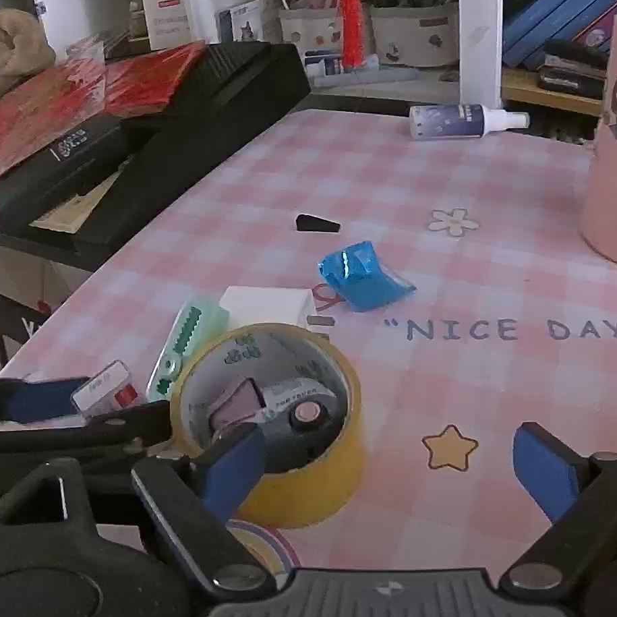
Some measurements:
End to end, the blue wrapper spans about 1.8 inches.
